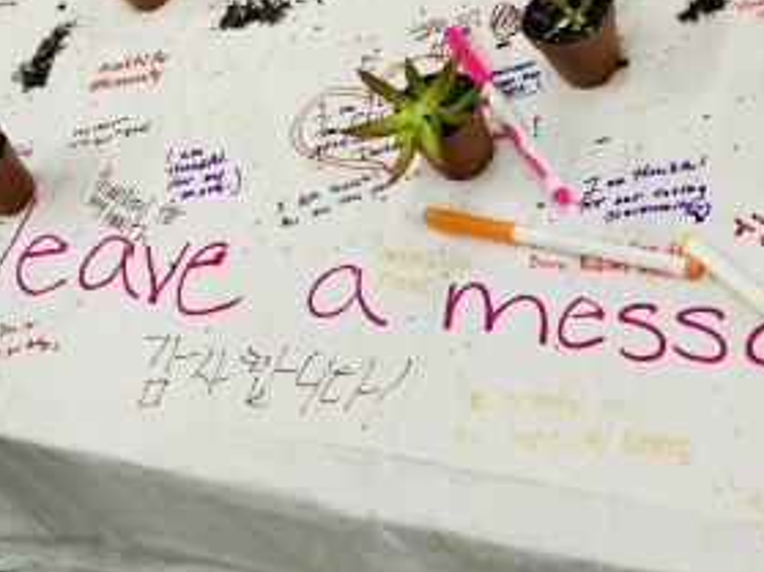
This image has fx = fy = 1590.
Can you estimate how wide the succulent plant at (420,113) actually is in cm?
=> My estimate is 6.6 centimetres.
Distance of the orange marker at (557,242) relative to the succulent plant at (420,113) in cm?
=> roughly 8.9 centimetres
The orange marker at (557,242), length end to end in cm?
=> Maybe 13.8 centimetres.
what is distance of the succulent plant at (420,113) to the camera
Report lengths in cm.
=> The depth is 76.4 centimetres.
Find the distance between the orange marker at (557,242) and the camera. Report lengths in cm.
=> I'd say 73.8 centimetres.
